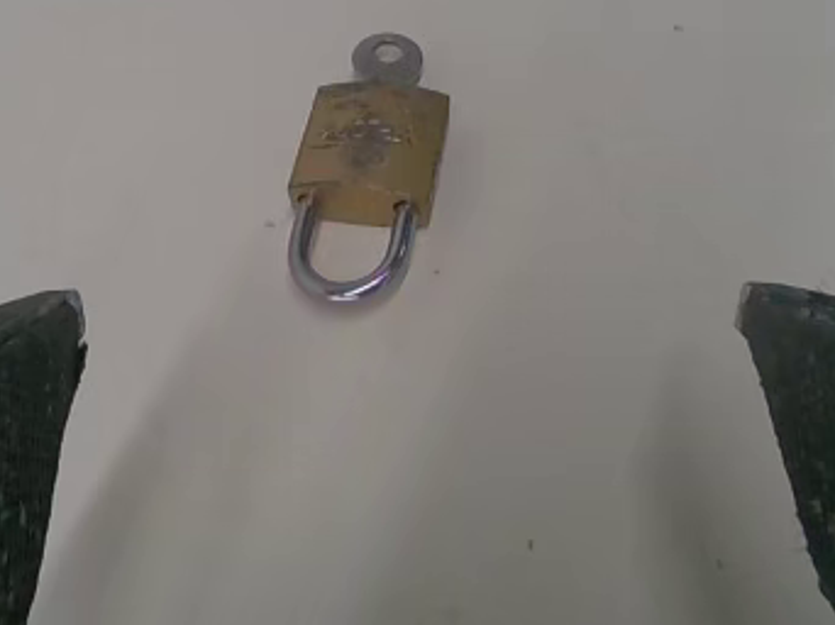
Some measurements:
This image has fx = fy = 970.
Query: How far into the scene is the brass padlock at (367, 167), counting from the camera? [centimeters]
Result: 15.1
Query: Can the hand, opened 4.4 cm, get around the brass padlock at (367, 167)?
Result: yep
